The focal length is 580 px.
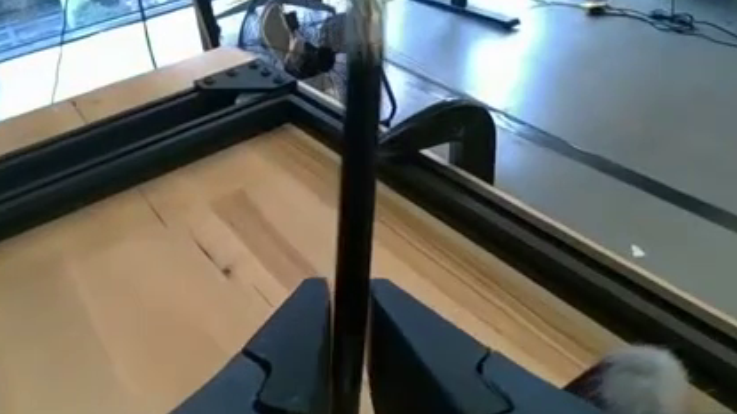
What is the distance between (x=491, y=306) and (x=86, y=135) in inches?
11.51

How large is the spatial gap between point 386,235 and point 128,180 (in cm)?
17.7

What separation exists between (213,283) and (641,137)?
198.1 centimetres

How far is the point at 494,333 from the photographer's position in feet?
0.850

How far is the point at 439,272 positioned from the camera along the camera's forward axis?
0.291 m

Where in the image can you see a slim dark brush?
[352, 132]

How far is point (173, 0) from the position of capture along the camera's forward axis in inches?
119.42

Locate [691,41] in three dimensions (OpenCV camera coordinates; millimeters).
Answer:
(1343, -695, 2579)

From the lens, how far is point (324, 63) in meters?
1.869

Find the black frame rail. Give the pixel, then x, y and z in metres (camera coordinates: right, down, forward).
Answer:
[77, 164], at (-0.199, -0.029, 0.373)

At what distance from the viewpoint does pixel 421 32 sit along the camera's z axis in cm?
289.9

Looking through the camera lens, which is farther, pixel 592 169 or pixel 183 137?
pixel 592 169

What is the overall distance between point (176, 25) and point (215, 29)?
80.9 cm

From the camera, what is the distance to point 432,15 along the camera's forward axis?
3064mm

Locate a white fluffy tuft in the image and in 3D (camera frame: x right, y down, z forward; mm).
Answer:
(638, 382), at (45, 30, 103)

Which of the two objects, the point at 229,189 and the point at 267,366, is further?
the point at 229,189

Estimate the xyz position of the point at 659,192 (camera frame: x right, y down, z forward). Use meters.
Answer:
(0.826, -0.041, 1.760)

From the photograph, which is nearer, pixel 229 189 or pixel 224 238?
pixel 224 238

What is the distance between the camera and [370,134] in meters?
0.090

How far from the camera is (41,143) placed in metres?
0.374
